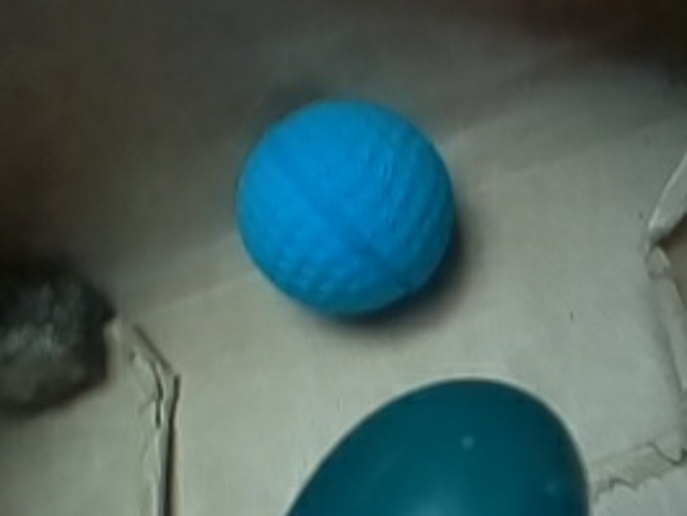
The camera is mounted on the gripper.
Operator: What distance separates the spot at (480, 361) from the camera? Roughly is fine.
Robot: 17 cm
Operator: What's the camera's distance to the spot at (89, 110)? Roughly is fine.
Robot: 18 cm
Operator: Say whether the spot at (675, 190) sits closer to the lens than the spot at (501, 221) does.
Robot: yes
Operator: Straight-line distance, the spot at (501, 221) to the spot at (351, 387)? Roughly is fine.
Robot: 5 cm
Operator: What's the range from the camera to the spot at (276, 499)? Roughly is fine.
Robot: 17 cm
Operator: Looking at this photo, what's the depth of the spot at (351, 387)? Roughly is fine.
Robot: 17 cm
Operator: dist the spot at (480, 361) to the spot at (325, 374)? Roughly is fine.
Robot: 3 cm
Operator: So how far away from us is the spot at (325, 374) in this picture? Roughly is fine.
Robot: 18 cm
